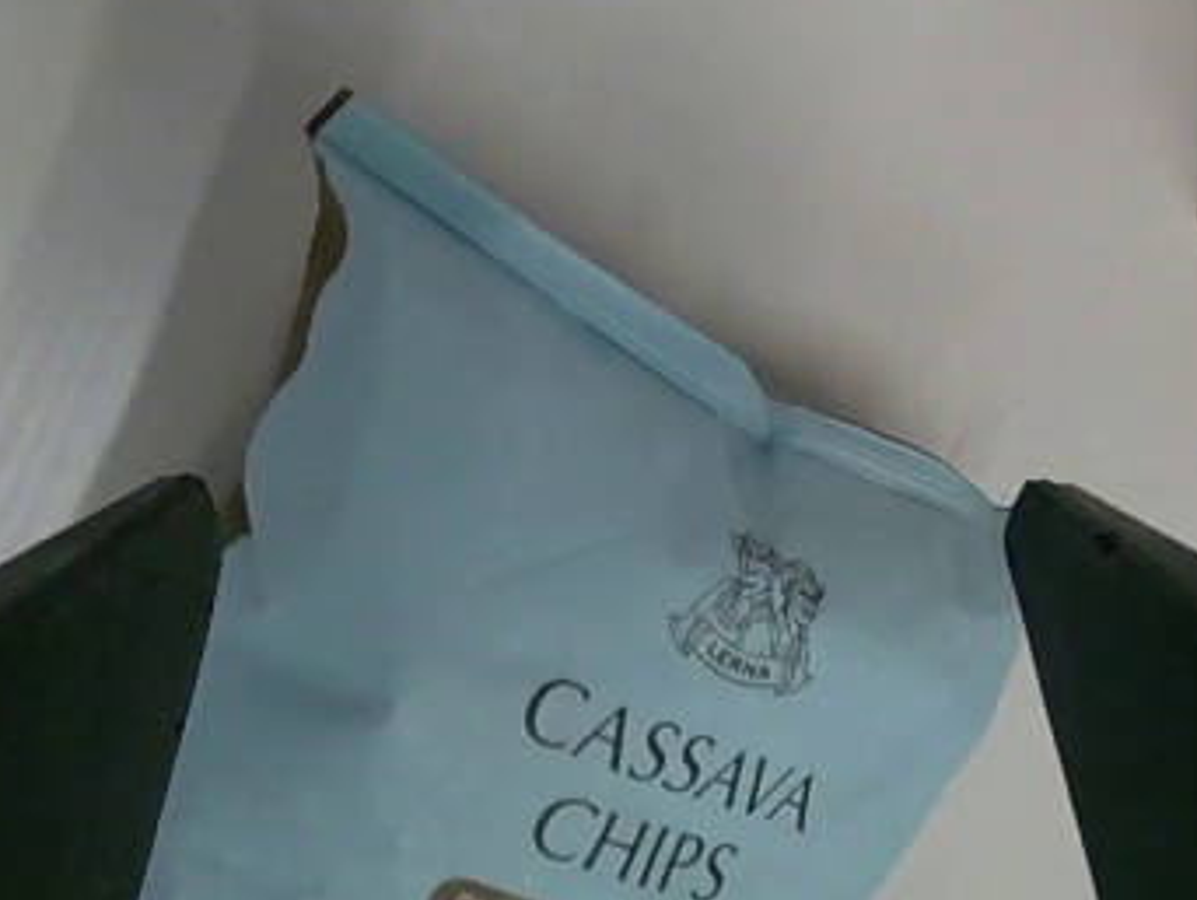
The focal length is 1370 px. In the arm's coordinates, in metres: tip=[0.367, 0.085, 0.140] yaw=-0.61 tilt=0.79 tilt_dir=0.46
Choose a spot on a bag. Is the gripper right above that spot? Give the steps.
Bag: at (565, 842)
Where the gripper would land: (429, 372)
Offset right in the image ≈ 0.017 m
Offset up in the image ≈ -0.076 m
Image right, in the arm's axes = (cos(yaw), sin(yaw)) = (cos(-0.61), sin(-0.61)) = (0.820, -0.573)
Image up, in the arm's axes = (-sin(yaw), cos(yaw)) = (0.573, 0.820)
Move = offset right × image right + offset up × image up = 0.017 × (0.820, -0.573) + (-0.076) × (0.573, 0.820) = (-0.030, -0.072) m
Goal = tip + move = (0.367, 0.085) + (-0.030, -0.072) = (0.337, 0.013) m
Distance to move = √((-0.030)² + (-0.072)²) = 0.078 m
Lined up (within 0.02 m)? 0.078 ≥ 0.02, so no
